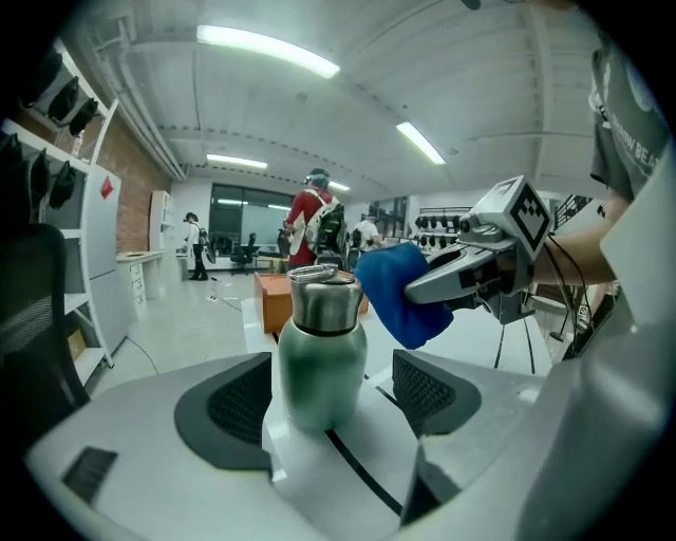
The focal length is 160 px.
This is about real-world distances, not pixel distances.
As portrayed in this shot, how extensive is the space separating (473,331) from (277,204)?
5.343m

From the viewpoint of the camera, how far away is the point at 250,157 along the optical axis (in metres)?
2.893

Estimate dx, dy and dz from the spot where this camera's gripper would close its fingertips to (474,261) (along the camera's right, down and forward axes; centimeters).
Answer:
(12.5, -6.3, 1.6)

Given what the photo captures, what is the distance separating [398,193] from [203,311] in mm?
5530

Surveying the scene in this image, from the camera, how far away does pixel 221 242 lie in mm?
3872

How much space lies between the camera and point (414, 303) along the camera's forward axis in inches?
6.21

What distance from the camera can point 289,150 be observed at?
2.804 m

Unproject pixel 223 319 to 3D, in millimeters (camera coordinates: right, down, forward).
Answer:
(-1368, 576, 1652)

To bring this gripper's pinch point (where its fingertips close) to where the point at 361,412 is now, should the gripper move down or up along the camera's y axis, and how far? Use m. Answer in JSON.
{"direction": "down", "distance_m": 0.094}

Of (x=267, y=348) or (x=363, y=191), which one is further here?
(x=363, y=191)

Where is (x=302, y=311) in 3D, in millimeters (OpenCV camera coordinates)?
(-23, 26, 102)

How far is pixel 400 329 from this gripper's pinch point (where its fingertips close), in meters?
0.077

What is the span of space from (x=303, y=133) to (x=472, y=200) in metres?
4.218

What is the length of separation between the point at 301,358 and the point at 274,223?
517.2 centimetres

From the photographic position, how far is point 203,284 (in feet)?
8.833

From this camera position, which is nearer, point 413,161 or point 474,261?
point 474,261

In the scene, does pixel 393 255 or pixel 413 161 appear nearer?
pixel 393 255

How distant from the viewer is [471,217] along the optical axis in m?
0.155

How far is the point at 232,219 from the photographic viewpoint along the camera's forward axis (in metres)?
3.961

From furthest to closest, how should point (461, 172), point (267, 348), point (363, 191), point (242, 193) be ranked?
point (363, 191)
point (242, 193)
point (461, 172)
point (267, 348)

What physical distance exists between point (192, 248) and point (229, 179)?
2.222m

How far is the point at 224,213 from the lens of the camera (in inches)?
149.81

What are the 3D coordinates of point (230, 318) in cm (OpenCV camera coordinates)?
(-129.5, 57.1, 170.5)

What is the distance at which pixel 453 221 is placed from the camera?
9.432 ft

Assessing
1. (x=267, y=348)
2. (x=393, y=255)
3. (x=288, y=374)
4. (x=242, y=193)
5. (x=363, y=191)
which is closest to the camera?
(x=288, y=374)

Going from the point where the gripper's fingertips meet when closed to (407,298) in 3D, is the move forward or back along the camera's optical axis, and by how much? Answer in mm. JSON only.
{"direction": "forward", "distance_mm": 50}

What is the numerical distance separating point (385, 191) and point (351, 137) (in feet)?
8.480
